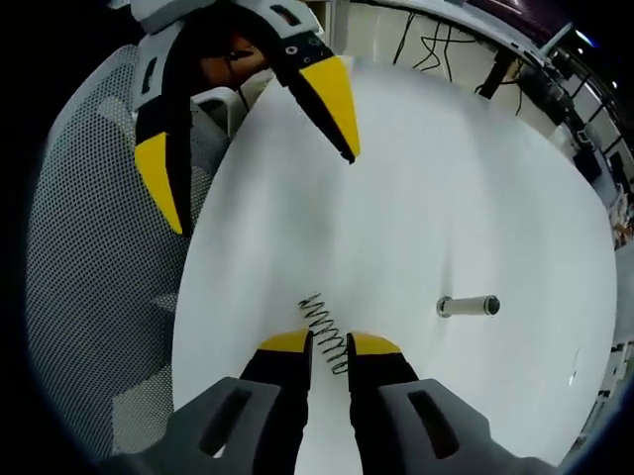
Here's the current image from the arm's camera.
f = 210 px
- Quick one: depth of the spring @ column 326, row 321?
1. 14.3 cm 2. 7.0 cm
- 1. 14.3 cm
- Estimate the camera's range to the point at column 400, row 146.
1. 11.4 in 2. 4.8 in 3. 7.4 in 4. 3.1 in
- 3. 7.4 in
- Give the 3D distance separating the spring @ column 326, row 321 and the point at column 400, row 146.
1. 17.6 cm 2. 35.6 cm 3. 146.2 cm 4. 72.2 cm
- 1. 17.6 cm
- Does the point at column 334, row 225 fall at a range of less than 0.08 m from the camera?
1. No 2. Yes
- 1. No
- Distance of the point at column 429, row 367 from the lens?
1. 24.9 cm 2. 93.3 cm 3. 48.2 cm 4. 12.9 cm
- 4. 12.9 cm
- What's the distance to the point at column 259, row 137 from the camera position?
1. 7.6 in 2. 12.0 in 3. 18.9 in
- 1. 7.6 in
